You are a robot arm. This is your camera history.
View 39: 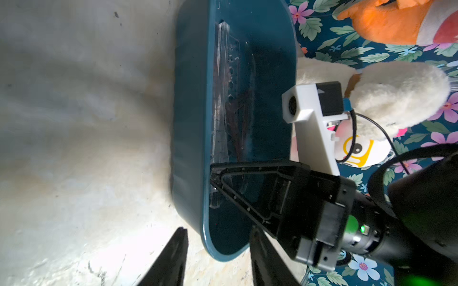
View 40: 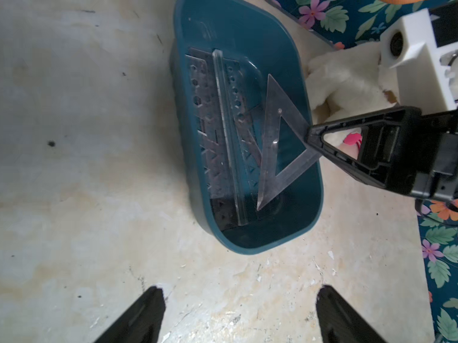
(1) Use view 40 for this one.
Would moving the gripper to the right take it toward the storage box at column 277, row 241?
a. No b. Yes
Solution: b
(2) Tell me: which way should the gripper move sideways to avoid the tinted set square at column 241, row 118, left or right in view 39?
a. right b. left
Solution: b
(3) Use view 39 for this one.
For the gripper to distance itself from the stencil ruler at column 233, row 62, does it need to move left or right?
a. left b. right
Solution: a
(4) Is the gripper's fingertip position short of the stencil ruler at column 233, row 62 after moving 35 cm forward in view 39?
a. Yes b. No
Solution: b
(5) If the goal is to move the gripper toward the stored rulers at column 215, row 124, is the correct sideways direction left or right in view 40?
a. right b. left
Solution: b
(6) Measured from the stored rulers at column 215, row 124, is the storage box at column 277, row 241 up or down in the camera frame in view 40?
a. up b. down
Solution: b
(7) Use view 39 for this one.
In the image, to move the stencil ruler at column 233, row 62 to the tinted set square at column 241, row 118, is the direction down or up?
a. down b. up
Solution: a
